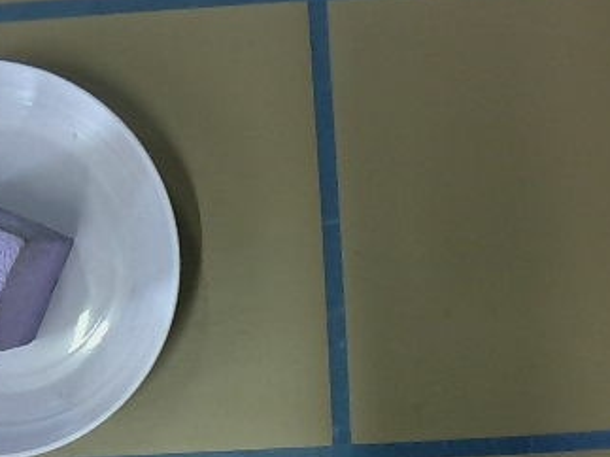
What's the range from the camera to the lavender plate located at (119, 195)? Use m. Use a full sentence. -> Measured from the camera, the lavender plate located at (119, 195) is 0.448 meters away.
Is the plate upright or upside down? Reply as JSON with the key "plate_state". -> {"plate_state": "upright"}
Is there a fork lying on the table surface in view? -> No, there is no fork in view.
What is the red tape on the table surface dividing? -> The tape is blue, not red.
Can you tell how far the point at (316, 44) is from the camera? Use m. Use a full sentence. -> Relative to the camera, the point at (316, 44) sits at a depth of 0.450 meters.
Work out how far the point at (478, 136) is from the lavender plate located at (119, 195). Use m. Use a full sentence. -> The point at (478, 136) and the lavender plate located at (119, 195) are 0.184 meters apart.
